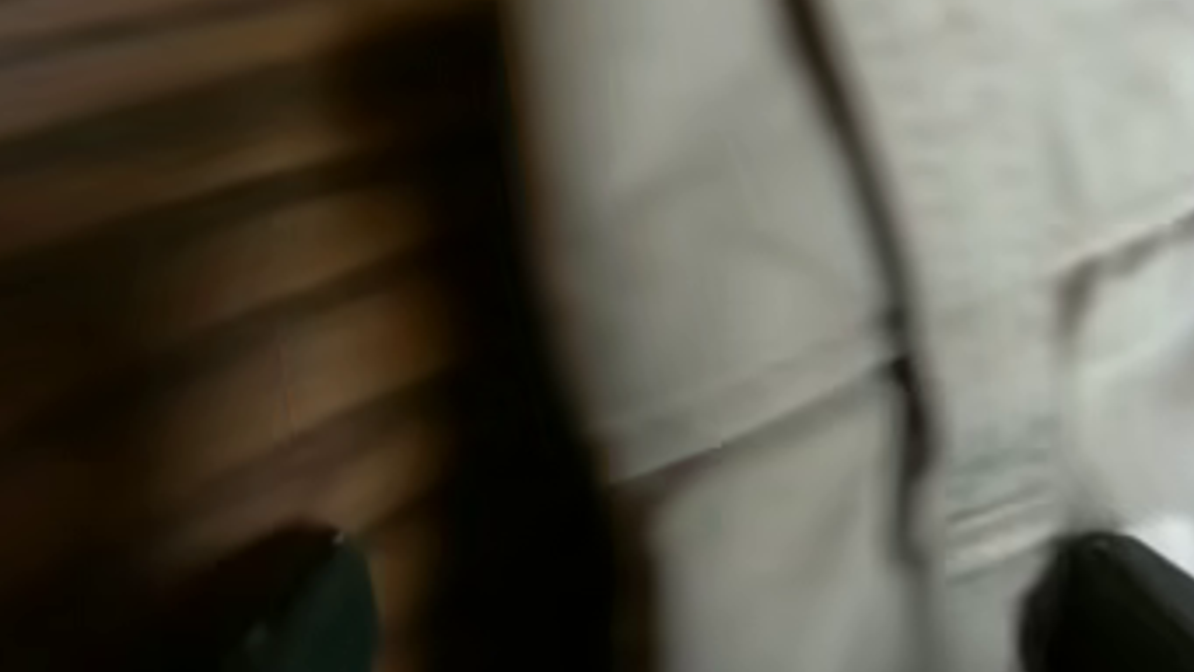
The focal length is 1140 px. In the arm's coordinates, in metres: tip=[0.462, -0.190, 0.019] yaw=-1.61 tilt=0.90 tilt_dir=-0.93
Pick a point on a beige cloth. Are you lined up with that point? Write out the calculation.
Beige cloth: at (1192, 180)
Going straight down, the gripper lands at: (708, 594)
Gap right in the picture ≈ 0.039 m
Gap up in the picture ≈ 0.036 m
Picture right, in the arm's axes = (cos(yaw), sin(yaw)) = (cos(-1.61), sin(-1.61)) = (-0.039, -0.999)
Picture up, in the arm's axes = (-sin(yaw), cos(yaw)) = (0.999, -0.039)
Move = gap right × picture right + gap up × picture up = 0.039 × (-0.039, -0.999) + 0.036 × (0.999, -0.039) = (0.034, -0.040) m
Goal = tip + move = (0.462, -0.190) + (0.034, -0.040) = (0.496, -0.230) m
Distance to move = √(0.034² + (-0.040)²) = 0.052 m
Lined up (within 0.02 m)? 0.052 ≥ 0.02, so no
